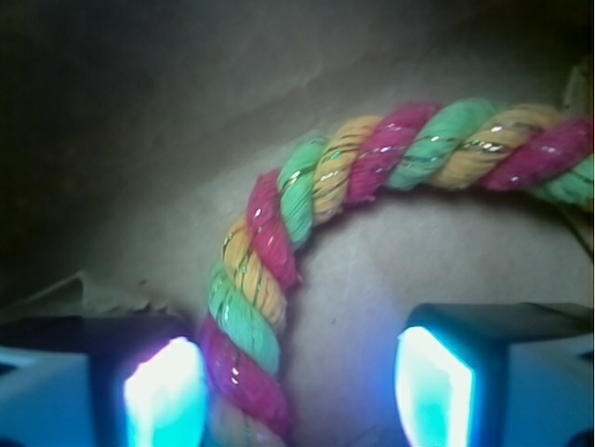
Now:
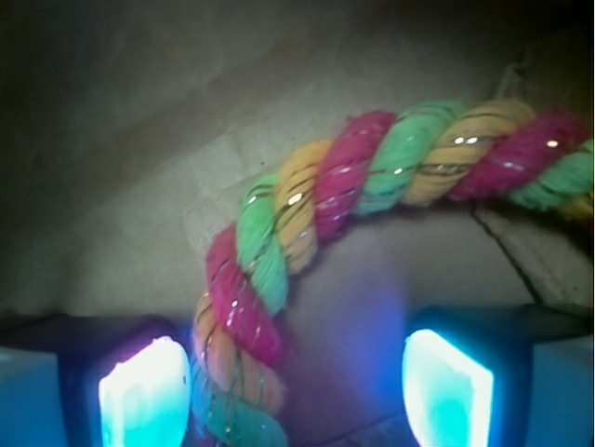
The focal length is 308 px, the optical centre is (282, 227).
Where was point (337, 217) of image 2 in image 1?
moved
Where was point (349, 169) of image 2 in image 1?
moved
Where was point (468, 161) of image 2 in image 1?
[507, 142]
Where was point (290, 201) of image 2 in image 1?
moved
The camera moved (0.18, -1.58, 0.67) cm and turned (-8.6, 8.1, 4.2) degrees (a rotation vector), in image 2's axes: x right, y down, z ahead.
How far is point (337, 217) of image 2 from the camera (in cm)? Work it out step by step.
Match in image 1: it moved, so can't triangulate
Depth ≈ 6.0 cm
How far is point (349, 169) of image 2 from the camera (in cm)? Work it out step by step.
Match in image 1: it moved, so can't triangulate
Depth ≈ 5.5 cm
